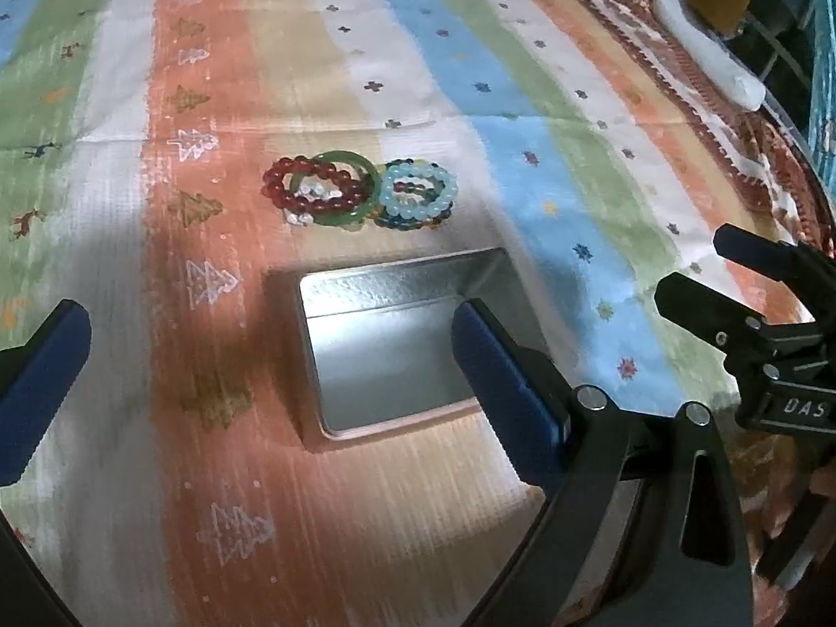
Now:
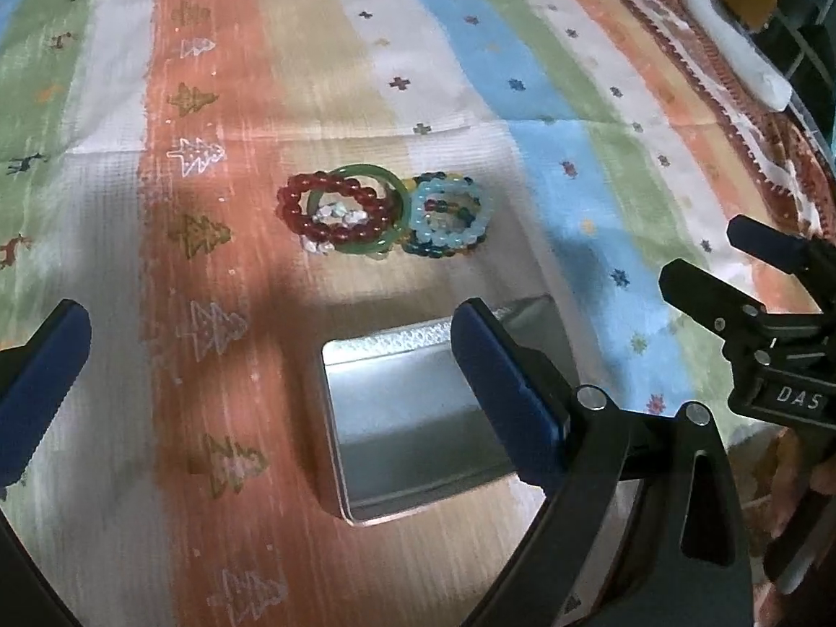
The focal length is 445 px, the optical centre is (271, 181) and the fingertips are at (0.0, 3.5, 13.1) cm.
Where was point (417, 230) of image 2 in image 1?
[387, 206]
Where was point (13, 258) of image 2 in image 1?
[27, 229]
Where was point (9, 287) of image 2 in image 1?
[23, 255]
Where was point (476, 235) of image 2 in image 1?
[440, 209]
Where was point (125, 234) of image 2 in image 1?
[129, 207]
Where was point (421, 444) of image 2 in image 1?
[394, 385]
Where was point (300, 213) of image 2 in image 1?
[283, 189]
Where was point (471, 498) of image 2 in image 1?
[442, 432]
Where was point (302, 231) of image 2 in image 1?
[285, 205]
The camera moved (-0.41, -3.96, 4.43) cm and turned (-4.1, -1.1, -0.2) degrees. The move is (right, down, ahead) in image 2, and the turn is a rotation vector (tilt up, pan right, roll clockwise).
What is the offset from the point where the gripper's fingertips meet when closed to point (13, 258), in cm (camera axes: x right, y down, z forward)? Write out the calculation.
Same point in image 1: (27, 229)
Lens distortion: too large to triangulate
Depth by eye ≈ 26.9 cm
Right of the camera ≈ -17.9 cm
Down from the camera ≈ 5.4 cm
Offset = (right, down, depth) − fingertips = (-17.9, 5.4, 26.9) − (0.0, 3.5, 13.1) = (-17.9, 1.9, 13.8) cm
Between the fingers? no
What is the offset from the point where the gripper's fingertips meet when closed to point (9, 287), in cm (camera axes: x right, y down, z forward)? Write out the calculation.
Same point in image 1: (23, 255)
Lens distortion: too large to triangulate
Depth by eye ≈ 25.7 cm
Right of the camera ≈ -17.7 cm
Down from the camera ≈ 7.2 cm
Offset = (right, down, depth) − fingertips = (-17.7, 7.2, 25.7) − (0.0, 3.5, 13.1) = (-17.7, 3.7, 12.6) cm
Between the fingers? no
